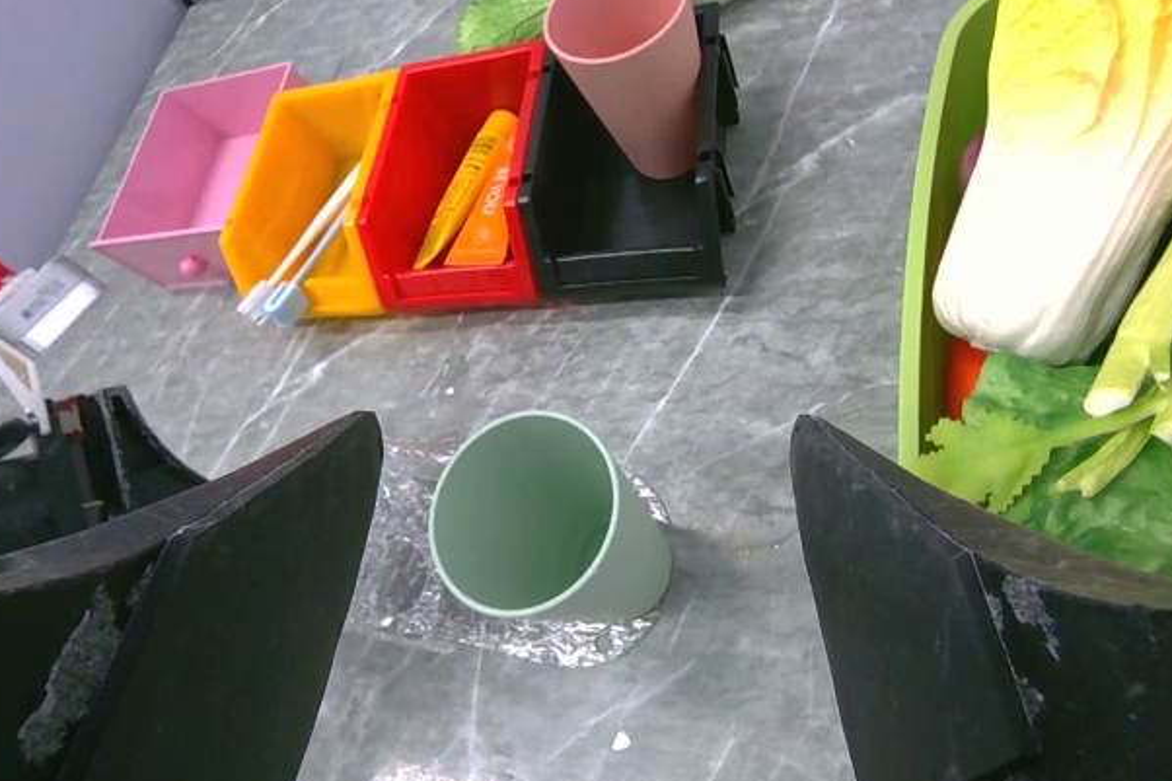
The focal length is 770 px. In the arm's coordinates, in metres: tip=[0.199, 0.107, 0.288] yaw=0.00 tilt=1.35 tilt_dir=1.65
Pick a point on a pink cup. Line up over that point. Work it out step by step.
Pink cup: at (622, 32)
Going straight down, the gripper lands at: (799, 610)
Gap right in the picture ~ -0.061 m
Gap up in the picture ~ 0.337 m
Picture right, in the arm's axes = (cos(yaw), sin(yaw)) = (cos(0.00), sin(0.00)) = (1.000, 0.000)
Picture up, in the arm's axes = (-sin(yaw), cos(yaw)) = (0.000, 1.000)
Move = gap right * picture right + gap up * picture up = -0.061 * (1.000, 0.000) + 0.337 * (0.000, 1.000) = (-0.061, 0.337) m
Target = tip + move = (0.199, 0.107) + (-0.061, 0.337) = (0.138, 0.444) m
Length of the move = sqrt((-0.061)**2 + 0.337**2) = 0.342 m
Lined up to begin with (within 0.02 m)? 0.342 >= 0.02, so no
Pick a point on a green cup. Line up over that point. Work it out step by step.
Green cup: at (544, 532)
Going straight down, the gripper lands at: (799, 610)
Gap right in the picture ~ -0.121 m
Gap up in the picture ~ 0.038 m
Picture right, in the arm's axes = (cos(yaw), sin(yaw)) = (cos(0.00), sin(0.00)) = (1.000, 0.000)
Picture up, in the arm's axes = (-sin(yaw), cos(yaw)) = (0.000, 1.000)
Move = gap right * picture right + gap up * picture up = -0.121 * (1.000, 0.000) + 0.038 * (0.000, 1.000) = (-0.121, 0.038) m
Target = tip + move = (0.199, 0.107) + (-0.121, 0.038) = (0.078, 0.145) m
Length of the move = sqrt((-0.121)**2 + 0.038**2) = 0.127 m
Lined up to begin with (within 0.02 m)? 0.127 >= 0.02, so no
